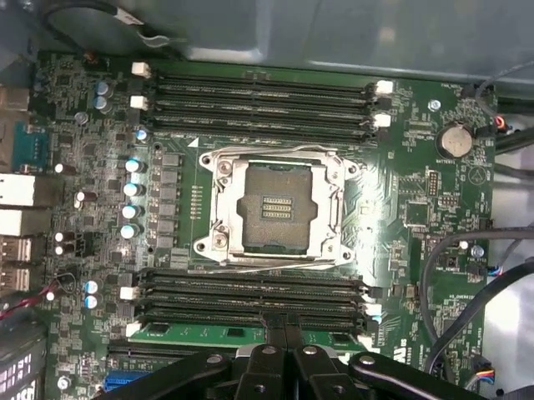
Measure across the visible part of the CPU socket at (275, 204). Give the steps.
True size ≈ 8.4 cm
Edges: (211, 202), (342, 208)
Size in pixels = √((342 − 211)² + (208 − 202)²) = 131 px
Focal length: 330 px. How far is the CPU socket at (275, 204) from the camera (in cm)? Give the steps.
Distance = focal length × true size ÷ size in pixels = 330 × 8.4 ÷ 131 = 21.2 cm
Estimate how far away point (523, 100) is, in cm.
22.9
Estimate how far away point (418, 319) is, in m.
0.217
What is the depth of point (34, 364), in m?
0.201
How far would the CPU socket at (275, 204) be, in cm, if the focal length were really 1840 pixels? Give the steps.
Distance = focal length × true size ÷ size in pixels = 1840 × 8.4 ÷ 131 = 118.0 cm
